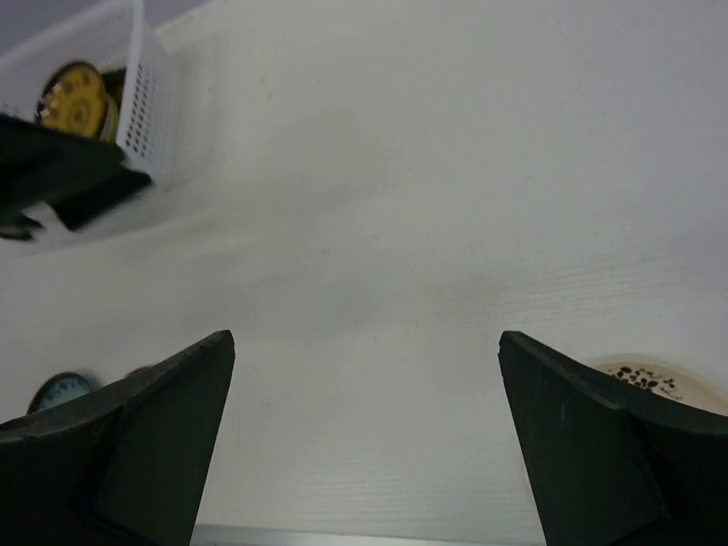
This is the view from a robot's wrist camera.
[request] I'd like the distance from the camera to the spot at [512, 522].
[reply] 34.1 cm
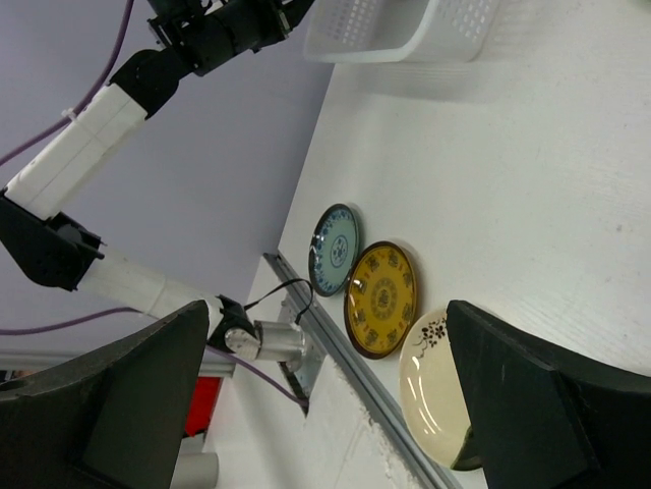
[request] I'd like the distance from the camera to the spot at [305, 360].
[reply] 66.8 cm
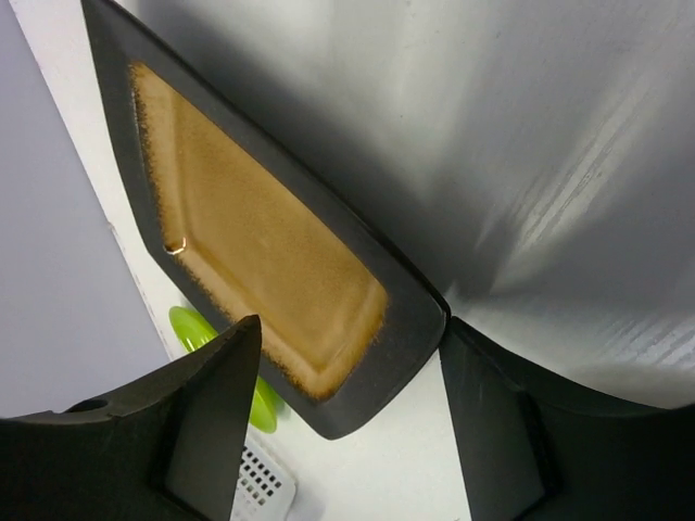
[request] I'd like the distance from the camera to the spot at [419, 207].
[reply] 14.3 cm
